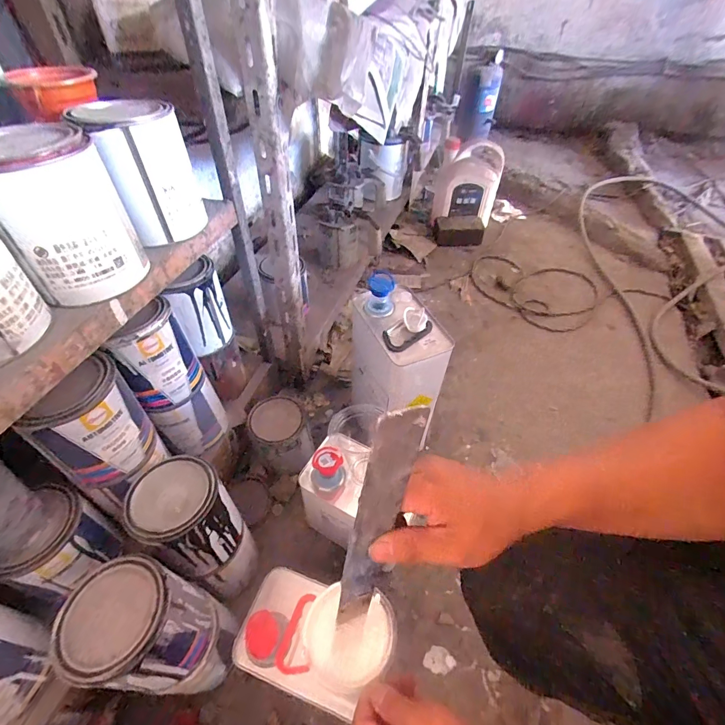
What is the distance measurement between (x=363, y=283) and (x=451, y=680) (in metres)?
0.948

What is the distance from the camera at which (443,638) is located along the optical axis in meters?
0.577

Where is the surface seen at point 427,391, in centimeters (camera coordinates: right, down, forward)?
(10.4, 4.6, 60.9)

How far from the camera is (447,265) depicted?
1290mm

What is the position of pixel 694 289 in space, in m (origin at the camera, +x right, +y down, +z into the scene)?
(1.077, -0.236, 1.238)

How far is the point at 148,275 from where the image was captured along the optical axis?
42.8 centimetres

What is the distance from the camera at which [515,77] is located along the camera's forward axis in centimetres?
215.9

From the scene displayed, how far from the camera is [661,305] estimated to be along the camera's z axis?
1208 millimetres

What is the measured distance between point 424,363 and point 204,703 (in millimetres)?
553

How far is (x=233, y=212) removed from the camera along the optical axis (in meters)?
0.551

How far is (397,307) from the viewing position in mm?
619

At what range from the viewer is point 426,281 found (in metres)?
1.225

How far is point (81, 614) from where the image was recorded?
1.220ft

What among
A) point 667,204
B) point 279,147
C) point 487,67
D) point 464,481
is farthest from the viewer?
point 487,67

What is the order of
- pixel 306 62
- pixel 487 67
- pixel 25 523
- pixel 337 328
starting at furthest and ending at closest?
pixel 487 67 → pixel 337 328 → pixel 306 62 → pixel 25 523

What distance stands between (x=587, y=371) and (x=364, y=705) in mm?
911

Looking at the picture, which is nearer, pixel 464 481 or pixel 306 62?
pixel 464 481

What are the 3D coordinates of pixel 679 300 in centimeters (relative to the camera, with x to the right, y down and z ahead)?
(100.3, -19.5, 121.1)

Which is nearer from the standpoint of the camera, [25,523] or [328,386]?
[25,523]

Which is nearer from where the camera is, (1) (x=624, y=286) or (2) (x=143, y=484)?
(2) (x=143, y=484)

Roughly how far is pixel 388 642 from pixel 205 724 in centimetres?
32.7

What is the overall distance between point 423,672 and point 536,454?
0.451 meters

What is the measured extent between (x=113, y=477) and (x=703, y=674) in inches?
23.31
